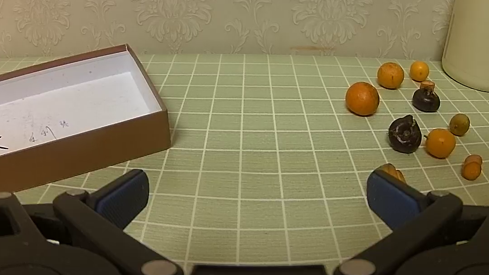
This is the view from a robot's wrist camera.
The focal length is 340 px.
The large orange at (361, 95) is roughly 0.041 m across.
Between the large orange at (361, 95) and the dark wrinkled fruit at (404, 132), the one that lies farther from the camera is the large orange.
